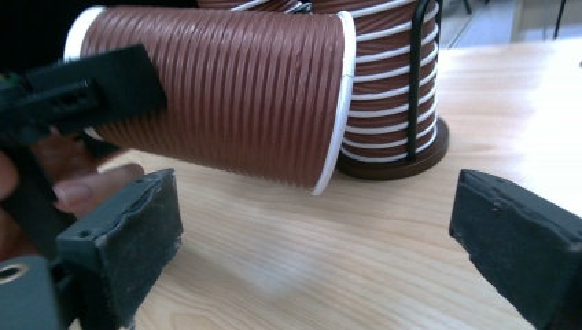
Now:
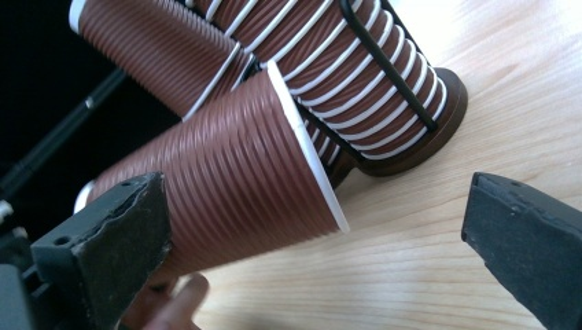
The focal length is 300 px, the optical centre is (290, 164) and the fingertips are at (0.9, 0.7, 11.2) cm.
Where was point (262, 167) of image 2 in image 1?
[296, 90]
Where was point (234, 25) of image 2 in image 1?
out of view
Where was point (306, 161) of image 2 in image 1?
[335, 110]
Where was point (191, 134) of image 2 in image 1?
[243, 26]
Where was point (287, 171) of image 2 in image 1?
[315, 108]
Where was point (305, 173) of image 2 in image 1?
[327, 120]
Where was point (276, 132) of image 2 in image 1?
[326, 69]
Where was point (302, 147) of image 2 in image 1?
[340, 96]
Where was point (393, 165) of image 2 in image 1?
[362, 170]
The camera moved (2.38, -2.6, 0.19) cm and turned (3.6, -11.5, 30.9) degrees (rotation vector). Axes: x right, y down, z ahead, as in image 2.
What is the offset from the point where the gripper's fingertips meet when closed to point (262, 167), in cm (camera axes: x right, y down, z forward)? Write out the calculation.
Same point in image 1: (296, 90)
Lens distortion: small
With the camera's turn undone = (296, 90) rotated by (-3.6, 11.5, -30.9) degrees = (320, 100)
Shift in y = 100 - 167 = -67 px
Pixels from centre = 100 - 164 = -64 px
Depth = (focal length * move down - pixels from centre * move ahead) / shift = (300 * (-2.6) - (-64) * 0.19) / (-67) = (-780 - (-12.16)) / (-67) = -767.84 / (-67) = 11.5 cm
Right of the camera = (x - centre x) * depth / focal length = (262 - 290) * 11.5 / 300 = -1.1 cm
Down from the camera = (y - centre y) * depth / focal length = (167 - 164) * 11.5 / 300 = 0.1 cm
Offset = (right, down, depth) - fingertips = (-1.1, 0.1, 11.5) - (0.9, 0.7, 11.2) = (-2.0, -0.6, 0.3) cm
If I closed now, would that point be between the fingertips? yes
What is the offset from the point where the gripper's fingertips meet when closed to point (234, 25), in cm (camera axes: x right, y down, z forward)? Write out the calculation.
Same point in image 1: out of view, so can't triangulate
Depth ≈ 18.2 cm
Right of the camera = (x - centre x) * depth / focal length = (234 - 290) * 18.2 / 300 = -3.4 cm
Down from the camera = (y - centre y) * depth / focal length = (25 - 164) * 18.2 / 300 = -8.4 cm
Offset = (right, down, depth) - fingertips = (-3.4, -8.4, 18.2) - (0.9, 0.7, 11.2) = (-4.3, -9.1, 7.0) cm
If I closed now, would that point be between the fingertips? no
